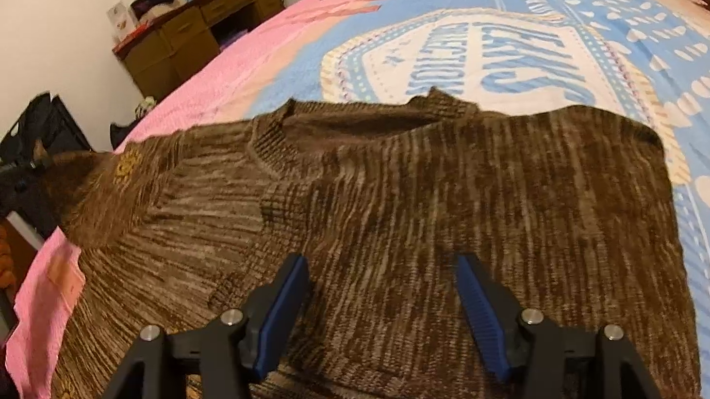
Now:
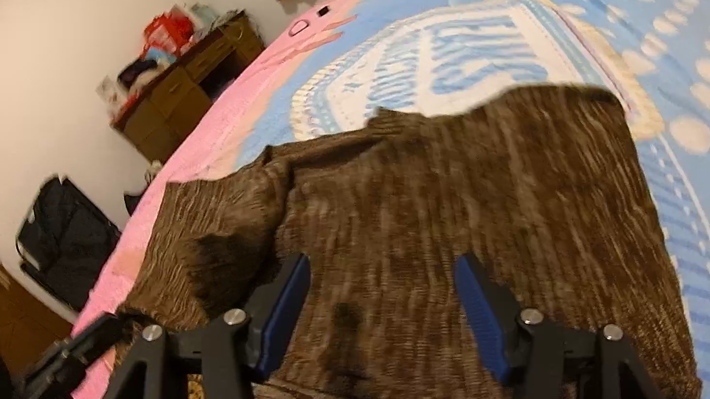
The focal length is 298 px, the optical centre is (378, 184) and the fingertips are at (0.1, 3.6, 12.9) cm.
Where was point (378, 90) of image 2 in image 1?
[422, 71]
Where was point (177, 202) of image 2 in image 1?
[172, 142]
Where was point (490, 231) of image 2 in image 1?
[546, 237]
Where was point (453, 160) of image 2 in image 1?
[513, 159]
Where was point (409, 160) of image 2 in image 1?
[467, 147]
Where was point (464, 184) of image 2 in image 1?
[522, 185]
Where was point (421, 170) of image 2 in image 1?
[479, 161]
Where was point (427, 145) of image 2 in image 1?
[489, 136]
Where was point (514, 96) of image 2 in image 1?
[579, 113]
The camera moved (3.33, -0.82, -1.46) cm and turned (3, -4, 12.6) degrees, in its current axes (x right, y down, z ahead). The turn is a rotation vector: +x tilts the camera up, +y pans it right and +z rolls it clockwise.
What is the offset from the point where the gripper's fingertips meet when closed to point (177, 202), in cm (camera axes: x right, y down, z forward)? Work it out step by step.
In image 1: (172, 142)
Lens distortion: too large to triangulate
Depth: about 24.3 cm
Right of the camera: about -19.7 cm
Down from the camera: about 1.8 cm
From the fingertips = (right, down, depth) - fingertips = (-19.7, 1.8, 24.3) - (0.1, 3.6, 12.9) = (-19.8, -1.8, 11.4) cm
Between the fingers? no
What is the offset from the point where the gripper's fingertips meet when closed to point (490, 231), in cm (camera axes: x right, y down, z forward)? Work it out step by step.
In image 1: (546, 237)
Lens distortion: too large to triangulate
Depth: about 11.0 cm
Right of the camera: about 4.4 cm
Down from the camera: about 1.9 cm
From the fingertips = (right, down, depth) - fingertips = (4.4, 1.9, 11.0) - (0.1, 3.6, 12.9) = (4.3, -1.7, -1.9) cm
Between the fingers? no
